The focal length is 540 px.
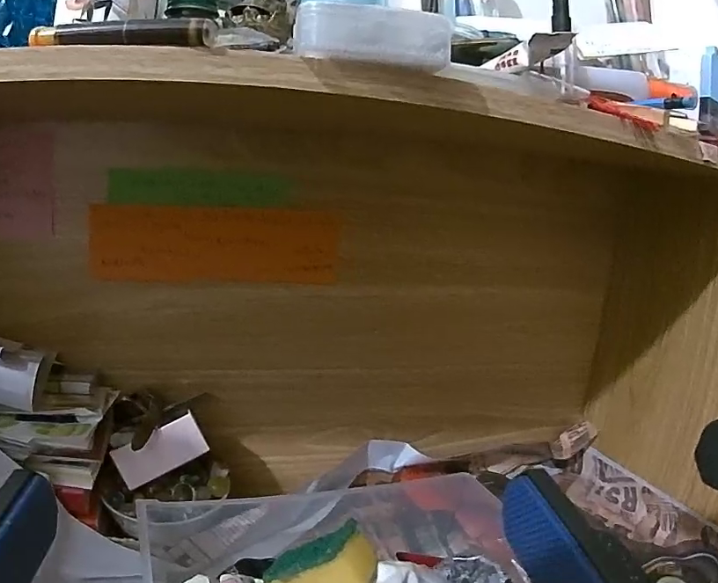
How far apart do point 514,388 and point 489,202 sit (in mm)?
198

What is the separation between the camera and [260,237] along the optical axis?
43.4cm

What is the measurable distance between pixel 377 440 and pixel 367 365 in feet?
0.26

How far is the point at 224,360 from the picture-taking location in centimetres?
44.7

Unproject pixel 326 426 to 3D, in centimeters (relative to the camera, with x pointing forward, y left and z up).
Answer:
(49.3, 2.9, -12.6)

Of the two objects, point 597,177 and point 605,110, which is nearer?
point 605,110

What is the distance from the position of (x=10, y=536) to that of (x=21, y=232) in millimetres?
374

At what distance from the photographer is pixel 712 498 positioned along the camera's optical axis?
1.298 feet

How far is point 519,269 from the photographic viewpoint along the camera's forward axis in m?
0.52

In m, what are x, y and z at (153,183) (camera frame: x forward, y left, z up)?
(0.396, 0.158, 0.087)

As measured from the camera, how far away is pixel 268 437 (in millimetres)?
476

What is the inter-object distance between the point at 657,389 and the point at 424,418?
0.24m

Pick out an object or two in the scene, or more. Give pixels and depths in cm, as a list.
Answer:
- wooden shelf (194,79): 19.6 cm

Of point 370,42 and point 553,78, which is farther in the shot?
point 553,78

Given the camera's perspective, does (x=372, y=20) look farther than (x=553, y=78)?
No

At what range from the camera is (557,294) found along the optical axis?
1.784 feet

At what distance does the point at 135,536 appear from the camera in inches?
13.95

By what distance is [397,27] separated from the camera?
0.20 meters
